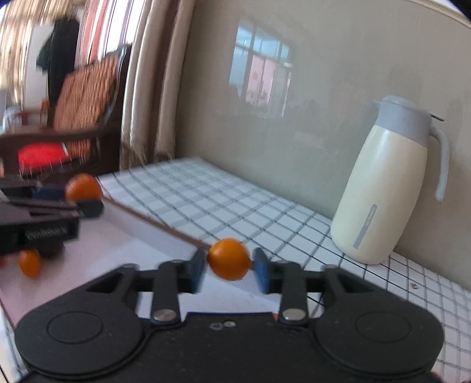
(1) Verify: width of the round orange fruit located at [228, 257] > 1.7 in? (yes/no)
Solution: No.
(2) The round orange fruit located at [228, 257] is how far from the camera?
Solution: Approximately 0.141 m.
